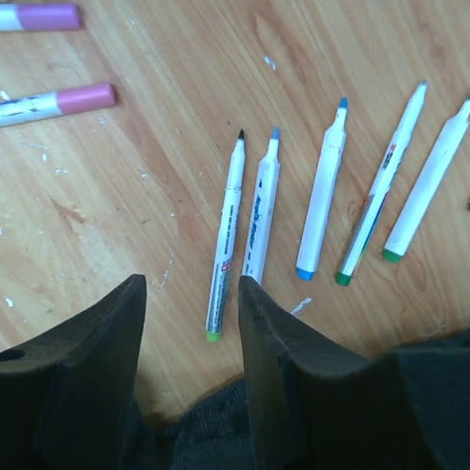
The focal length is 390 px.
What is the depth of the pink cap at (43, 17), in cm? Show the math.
True span ≈ 3.2 cm
Opposite edges: (18, 17), (80, 17)
Apparent span = 80 - 18 = 62 px
Depth = focal length * true span / apparent span = 390 * 3.2 / 62 = 20.1 cm
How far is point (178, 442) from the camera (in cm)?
22.8
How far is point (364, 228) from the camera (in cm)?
23.8
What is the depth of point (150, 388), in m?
0.266
